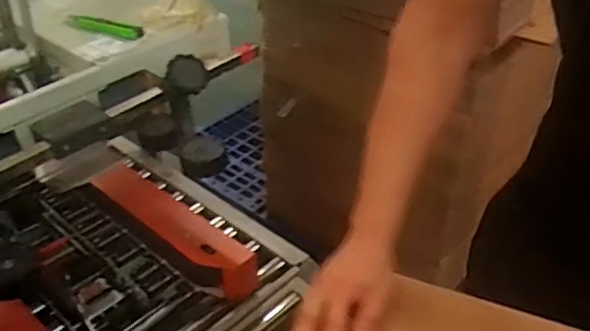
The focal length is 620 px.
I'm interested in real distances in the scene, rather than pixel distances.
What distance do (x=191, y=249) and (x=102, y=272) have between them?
0.649ft

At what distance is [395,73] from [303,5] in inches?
32.96

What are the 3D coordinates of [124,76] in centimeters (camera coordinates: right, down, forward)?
(-26.6, -13.9, 95.3)

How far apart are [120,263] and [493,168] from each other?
0.801 metres

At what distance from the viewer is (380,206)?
2.327 feet

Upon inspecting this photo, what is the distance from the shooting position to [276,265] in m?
1.207

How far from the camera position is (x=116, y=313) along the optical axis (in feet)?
3.778

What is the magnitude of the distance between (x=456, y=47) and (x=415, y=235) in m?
0.719

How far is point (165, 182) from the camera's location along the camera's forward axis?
1.416 metres

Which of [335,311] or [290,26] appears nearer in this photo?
[335,311]

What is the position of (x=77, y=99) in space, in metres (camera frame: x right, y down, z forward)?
(-0.329, -0.100, 0.924)

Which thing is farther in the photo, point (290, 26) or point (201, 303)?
point (290, 26)

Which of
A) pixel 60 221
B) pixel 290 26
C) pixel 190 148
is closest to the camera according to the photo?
pixel 190 148

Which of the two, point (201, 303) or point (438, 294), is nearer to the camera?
point (438, 294)

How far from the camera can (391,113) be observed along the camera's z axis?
2.312 feet

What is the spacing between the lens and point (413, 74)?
2.283 ft

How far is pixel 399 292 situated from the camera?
0.694m

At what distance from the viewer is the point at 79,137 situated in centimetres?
86.1

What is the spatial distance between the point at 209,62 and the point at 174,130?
5.97 inches

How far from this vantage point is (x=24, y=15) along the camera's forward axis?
93.4cm

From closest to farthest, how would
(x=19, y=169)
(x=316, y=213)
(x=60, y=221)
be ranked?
(x=19, y=169) → (x=60, y=221) → (x=316, y=213)

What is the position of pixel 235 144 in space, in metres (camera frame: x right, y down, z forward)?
(-0.199, -0.069, 2.084)

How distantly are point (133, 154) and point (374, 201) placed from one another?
966 millimetres
